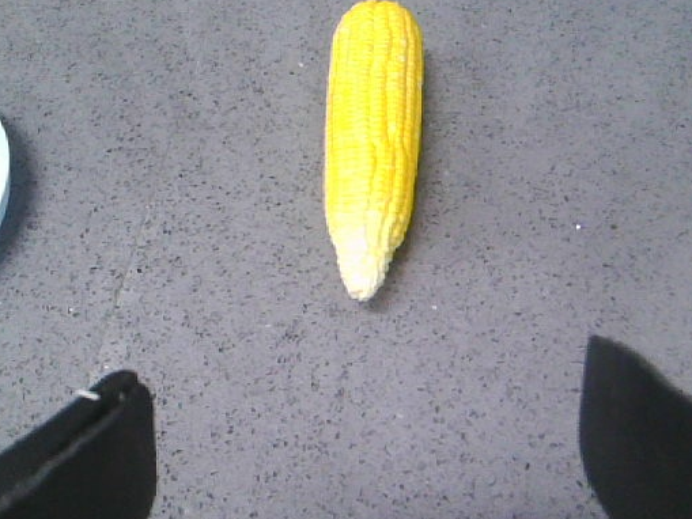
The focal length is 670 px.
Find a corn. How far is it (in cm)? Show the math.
Pixel: (377, 63)
Endpoints: (325, 147), (418, 152)
Span in pixels = sqrt((418 - 325)^2 + (152 - 147)^2) = 93 px
Physical span: about 4.5 cm
Distance from the camera = focal length * physical span / span in pixels = 670 * 4.5 / 93 = 32.4 cm
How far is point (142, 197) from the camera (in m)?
0.353
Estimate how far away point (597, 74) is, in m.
0.405
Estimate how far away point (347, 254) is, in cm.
29.5
